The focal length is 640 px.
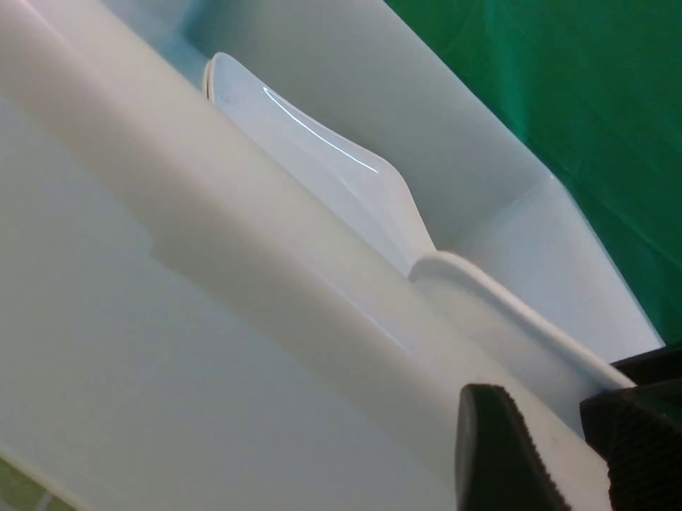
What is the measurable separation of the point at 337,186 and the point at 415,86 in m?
0.123

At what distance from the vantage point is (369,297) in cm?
10.6

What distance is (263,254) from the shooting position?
0.100 metres

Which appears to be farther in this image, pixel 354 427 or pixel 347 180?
pixel 347 180

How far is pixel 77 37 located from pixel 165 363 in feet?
0.211

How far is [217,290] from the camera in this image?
10.9 cm

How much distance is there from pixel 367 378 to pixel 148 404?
5.8 cm

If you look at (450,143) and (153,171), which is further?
(450,143)

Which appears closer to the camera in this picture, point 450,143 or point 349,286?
point 349,286

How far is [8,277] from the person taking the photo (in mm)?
130

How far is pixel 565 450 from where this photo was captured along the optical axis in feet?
0.414

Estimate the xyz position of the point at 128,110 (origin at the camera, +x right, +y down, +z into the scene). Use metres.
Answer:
(-0.032, -0.022, 0.096)

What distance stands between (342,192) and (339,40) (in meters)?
0.132

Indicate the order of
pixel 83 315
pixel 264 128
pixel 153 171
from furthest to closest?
pixel 264 128
pixel 83 315
pixel 153 171

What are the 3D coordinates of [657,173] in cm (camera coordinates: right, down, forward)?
(30.9, -8.0, 63.6)

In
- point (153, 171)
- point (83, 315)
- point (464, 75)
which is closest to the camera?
point (153, 171)

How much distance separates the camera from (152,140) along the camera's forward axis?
0.097 metres

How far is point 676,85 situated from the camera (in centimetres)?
59.7

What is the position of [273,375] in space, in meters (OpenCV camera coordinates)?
(-0.013, 0.023, 0.120)

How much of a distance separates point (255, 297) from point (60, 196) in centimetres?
3.9

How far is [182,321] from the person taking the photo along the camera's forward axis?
119 mm

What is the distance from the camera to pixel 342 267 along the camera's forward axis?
10.5cm

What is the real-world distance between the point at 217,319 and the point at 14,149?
0.044 m
